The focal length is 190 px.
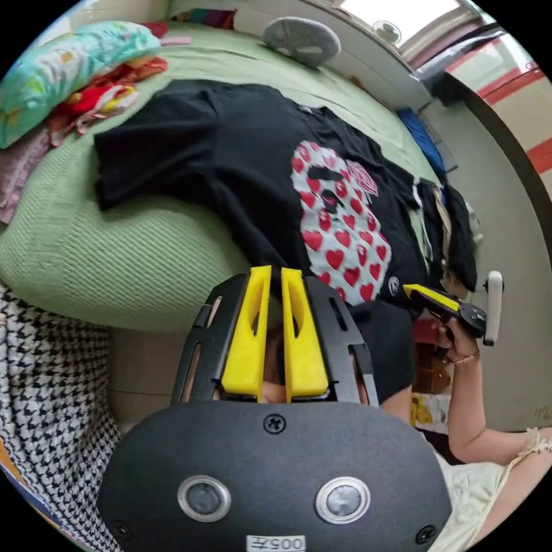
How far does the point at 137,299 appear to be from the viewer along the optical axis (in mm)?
206

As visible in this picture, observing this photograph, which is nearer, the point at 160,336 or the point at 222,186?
the point at 222,186

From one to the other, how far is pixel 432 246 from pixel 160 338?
0.97 m

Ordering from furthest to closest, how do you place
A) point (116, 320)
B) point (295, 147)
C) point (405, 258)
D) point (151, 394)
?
point (151, 394) > point (405, 258) > point (295, 147) > point (116, 320)

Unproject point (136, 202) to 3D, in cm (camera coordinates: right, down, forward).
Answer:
(-19.6, -10.4, 21.2)

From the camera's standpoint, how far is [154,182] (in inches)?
8.12

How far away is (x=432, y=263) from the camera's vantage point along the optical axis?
468mm

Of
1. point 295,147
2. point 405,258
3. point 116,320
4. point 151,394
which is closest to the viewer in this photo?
point 116,320

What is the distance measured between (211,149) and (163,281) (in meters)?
0.20

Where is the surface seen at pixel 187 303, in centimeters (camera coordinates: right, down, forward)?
(-11.9, 3.7, 23.6)

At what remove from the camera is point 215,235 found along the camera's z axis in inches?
9.88

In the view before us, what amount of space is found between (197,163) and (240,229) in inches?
4.64

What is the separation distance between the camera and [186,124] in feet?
0.72

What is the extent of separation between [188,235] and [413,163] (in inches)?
43.79

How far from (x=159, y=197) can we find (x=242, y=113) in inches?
8.70

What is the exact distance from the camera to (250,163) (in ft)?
0.85

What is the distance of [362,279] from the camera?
1.161 feet

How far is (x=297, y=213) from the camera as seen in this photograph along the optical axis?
0.962 feet

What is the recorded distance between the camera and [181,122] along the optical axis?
0.22 metres

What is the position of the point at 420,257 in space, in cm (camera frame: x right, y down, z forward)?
(42.3, -5.7, 45.8)

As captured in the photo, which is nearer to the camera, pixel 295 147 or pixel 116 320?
pixel 116 320

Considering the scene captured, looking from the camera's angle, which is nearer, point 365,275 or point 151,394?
point 365,275

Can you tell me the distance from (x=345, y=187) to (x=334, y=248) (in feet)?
0.50
